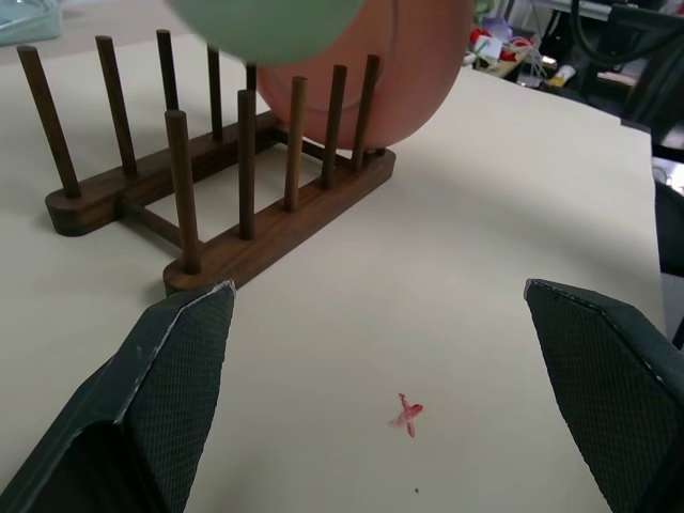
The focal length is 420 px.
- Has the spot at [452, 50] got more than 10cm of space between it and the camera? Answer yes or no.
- yes
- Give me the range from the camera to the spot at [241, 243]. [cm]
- 22.5cm
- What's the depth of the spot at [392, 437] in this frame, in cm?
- 17.0cm
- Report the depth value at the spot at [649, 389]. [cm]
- 6.2cm
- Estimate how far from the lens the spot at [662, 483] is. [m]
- 0.061m
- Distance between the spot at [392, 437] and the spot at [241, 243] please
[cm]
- 12.2cm
